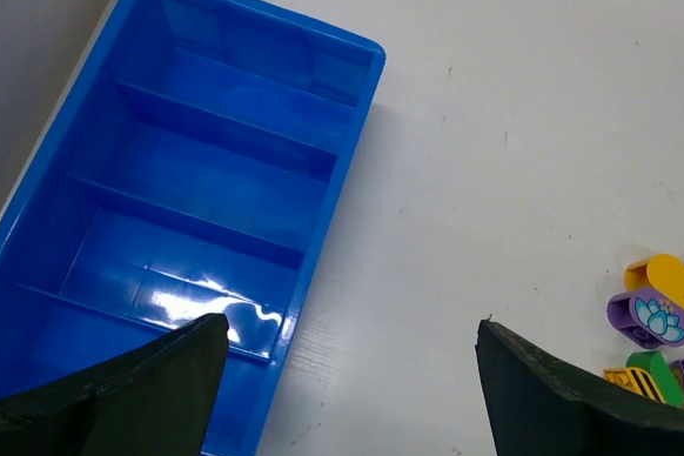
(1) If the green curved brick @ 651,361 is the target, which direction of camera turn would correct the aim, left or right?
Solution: right
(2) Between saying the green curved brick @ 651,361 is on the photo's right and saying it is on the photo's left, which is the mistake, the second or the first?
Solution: the second
